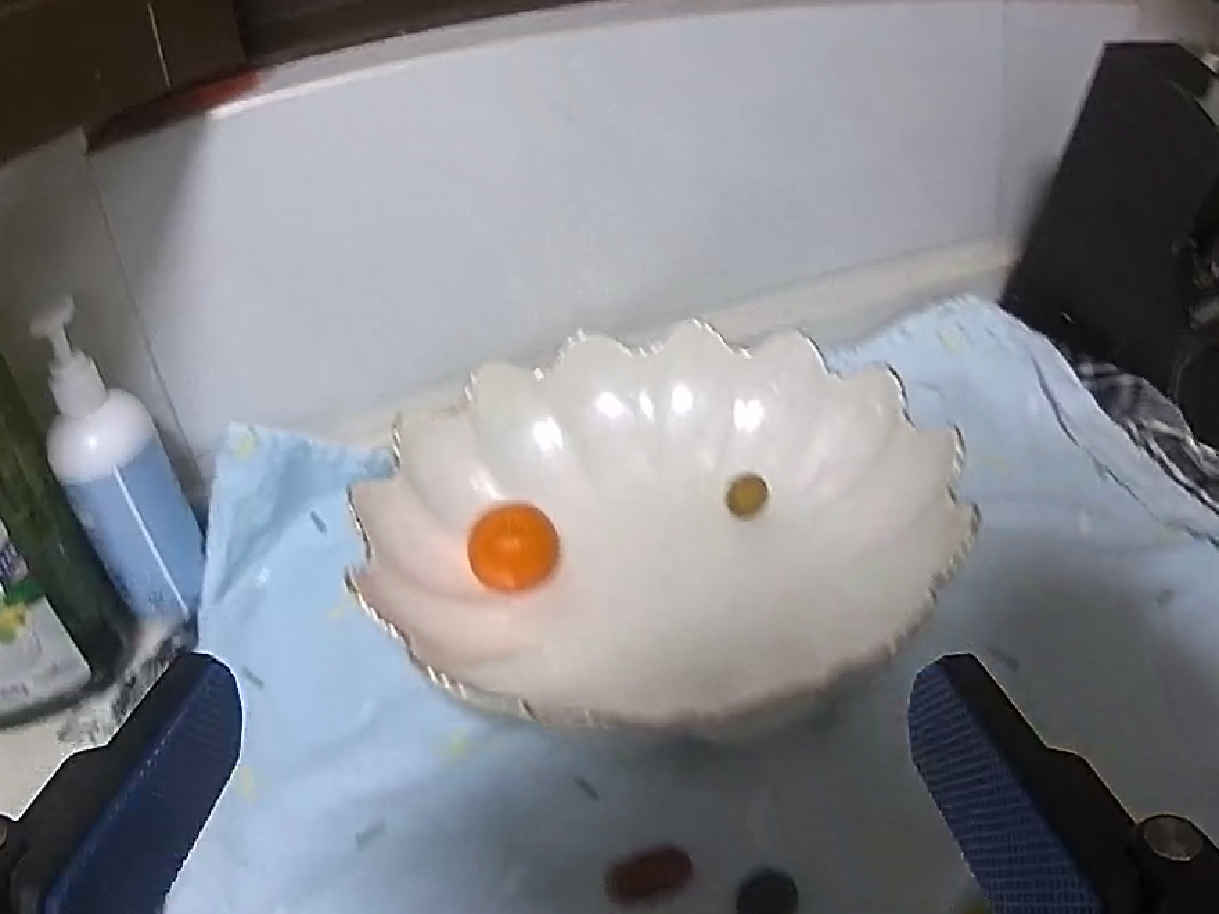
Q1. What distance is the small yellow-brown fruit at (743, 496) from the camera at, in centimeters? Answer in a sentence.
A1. Measured from the camera, the small yellow-brown fruit at (743, 496) is 43.4 cm away.

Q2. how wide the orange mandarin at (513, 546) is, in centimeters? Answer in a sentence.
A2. Width-wise, the orange mandarin at (513, 546) comes in at 4.5 cm.

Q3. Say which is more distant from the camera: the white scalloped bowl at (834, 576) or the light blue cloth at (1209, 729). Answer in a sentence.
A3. Between the white scalloped bowl at (834, 576) and the light blue cloth at (1209, 729), the more distant from the lens is the white scalloped bowl.

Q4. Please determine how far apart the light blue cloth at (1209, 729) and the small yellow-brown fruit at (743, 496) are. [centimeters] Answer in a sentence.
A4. Between the light blue cloth at (1209, 729) and the small yellow-brown fruit at (743, 496), the distance is 26.3 cm.

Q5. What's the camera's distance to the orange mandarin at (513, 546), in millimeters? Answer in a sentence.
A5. The orange mandarin at (513, 546) has a depth from the camera of 402 mm.

